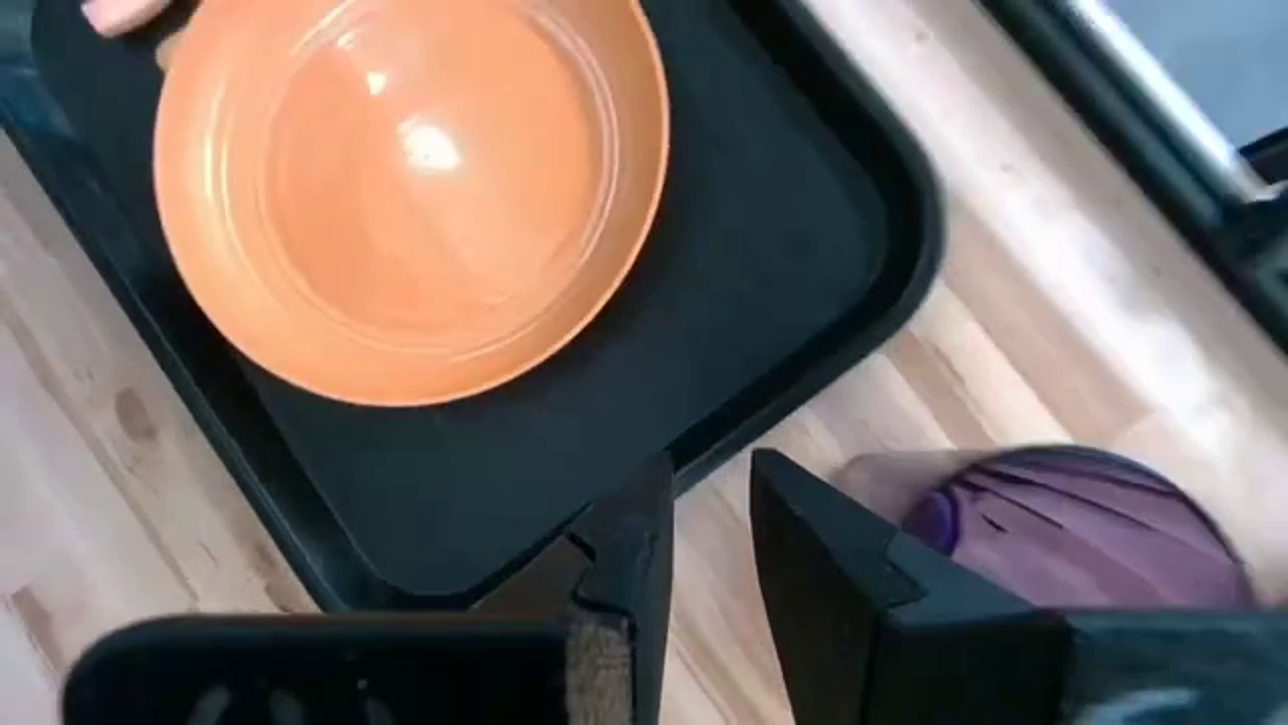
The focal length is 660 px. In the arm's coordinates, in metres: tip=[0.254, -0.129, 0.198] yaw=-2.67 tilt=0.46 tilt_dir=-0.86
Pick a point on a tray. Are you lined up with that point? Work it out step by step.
Tray: at (409, 500)
Spot straight below the gripper: (729, 440)
Offset right in the picture ≈ -0.162 m
Offset up in the picture ≈ -0.032 m
Picture right, in the arm's axes = (cos(yaw), sin(yaw)) = (cos(-2.67), sin(-2.67)) = (-0.891, -0.454)
Picture up, in the arm's axes = (-sin(yaw), cos(yaw)) = (0.454, -0.891)
Move = offset right * picture right + offset up * picture up = -0.162 * (-0.891, -0.454) + (-0.032) * (0.454, -0.891) = (0.130, 0.102) m
New position = tip + move = (0.254, -0.129) + (0.130, 0.102) = (0.384, -0.027) m
Length of the move = sqrt(0.130^2 + 0.102^2) = 0.165 m
Lined up (within 0.02 m)? 0.165 >= 0.02, so no
